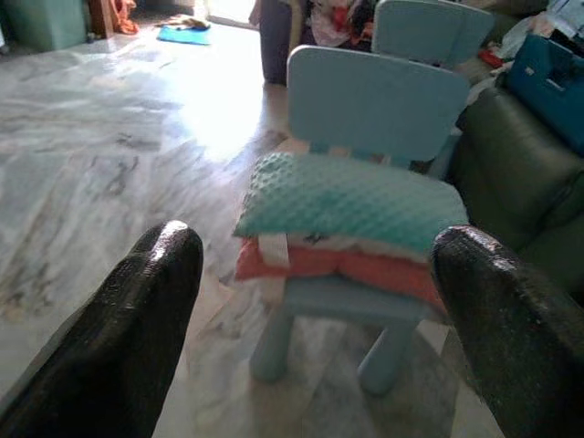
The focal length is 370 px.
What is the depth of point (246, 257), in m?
0.73
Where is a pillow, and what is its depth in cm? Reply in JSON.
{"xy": [392, 274], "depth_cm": 72.3}
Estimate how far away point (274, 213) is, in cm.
66.6
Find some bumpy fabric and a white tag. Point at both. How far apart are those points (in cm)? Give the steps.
Bumpy fabric: pixel (307, 193), depth ≈ 68.3 cm
White tag: pixel (272, 244), depth ≈ 66.1 cm
Difference in the image plane ≈ 11.0 cm
Depth difference = 68.3 − 66.1 = 2.2 cm
Total distance = √(difference in the image plane² + depth difference²) = √(11.0² + 2.2²) = 11.2 cm
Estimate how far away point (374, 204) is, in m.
0.68
